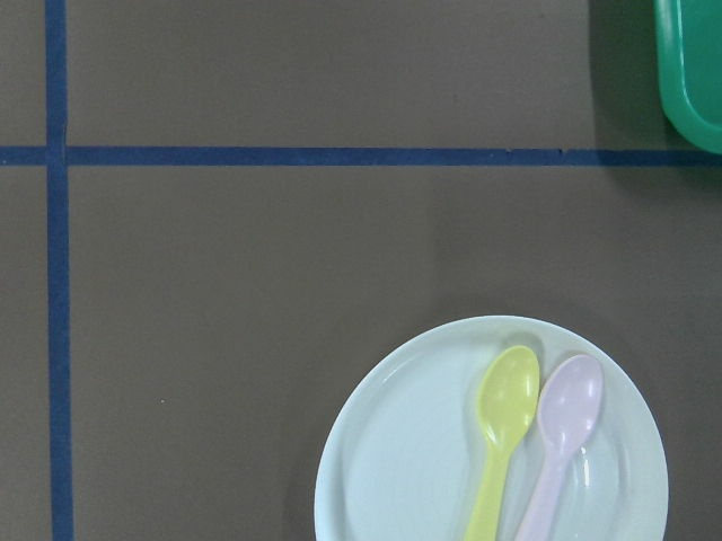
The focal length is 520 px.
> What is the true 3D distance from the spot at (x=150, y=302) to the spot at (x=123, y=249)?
3.0 cm
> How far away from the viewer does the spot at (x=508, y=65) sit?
29.1 cm
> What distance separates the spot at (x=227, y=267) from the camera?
26.8 cm
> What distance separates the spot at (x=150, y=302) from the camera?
26.2 cm
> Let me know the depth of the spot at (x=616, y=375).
27.6 cm
